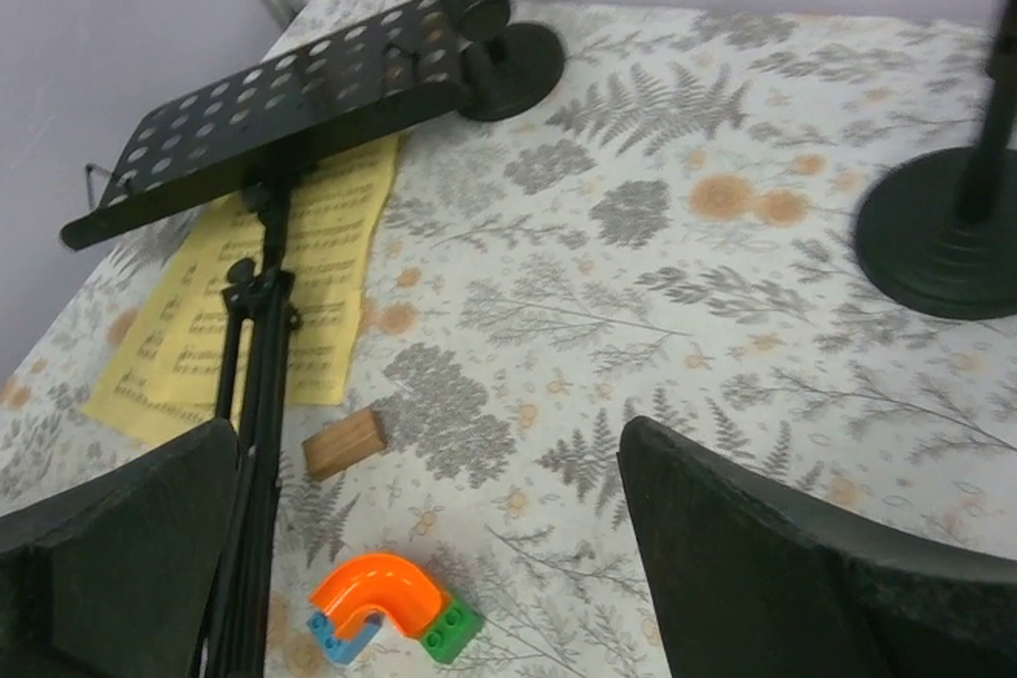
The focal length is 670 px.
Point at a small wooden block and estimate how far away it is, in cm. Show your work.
Pixel: (350, 440)
Opposite edges: (307, 462), (379, 426)
Span in pixels = √((379 − 307)² + (462 − 426)²) = 80 px
Physical span ≈ 6.0 cm
Distance from the camera = focal length × physical span / span in pixels = 670 × 6.0 / 80 = 50.2 cm
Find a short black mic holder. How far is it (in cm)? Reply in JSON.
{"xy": [969, 215], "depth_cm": 36.2}
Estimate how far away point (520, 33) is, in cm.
60.8
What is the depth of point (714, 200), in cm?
46.4
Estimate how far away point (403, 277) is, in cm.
55.0
